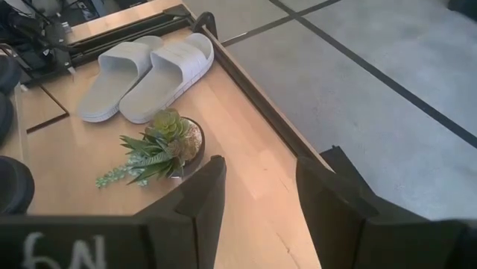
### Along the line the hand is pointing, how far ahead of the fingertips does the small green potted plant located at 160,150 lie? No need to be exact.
About 21 centimeters.

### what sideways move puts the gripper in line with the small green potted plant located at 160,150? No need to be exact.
Close to 12 centimeters to the left.

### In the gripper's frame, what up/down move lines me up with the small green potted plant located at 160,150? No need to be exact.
The gripper should go 8 centimeters down.

